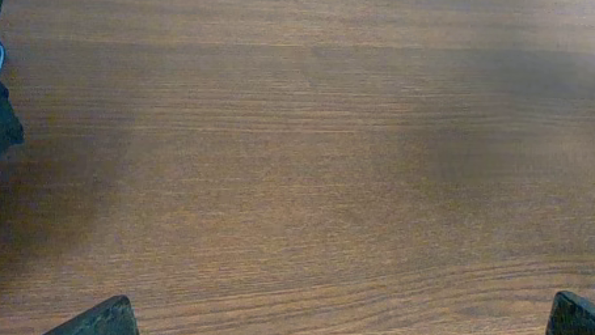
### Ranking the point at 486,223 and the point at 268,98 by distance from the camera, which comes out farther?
the point at 268,98

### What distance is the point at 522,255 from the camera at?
33 cm

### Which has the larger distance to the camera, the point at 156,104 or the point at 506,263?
the point at 156,104

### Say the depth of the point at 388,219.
34 cm

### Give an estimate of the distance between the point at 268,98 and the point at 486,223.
22 cm

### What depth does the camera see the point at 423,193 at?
35 cm

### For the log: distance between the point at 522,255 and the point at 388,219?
11 cm

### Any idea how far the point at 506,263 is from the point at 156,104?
32 cm

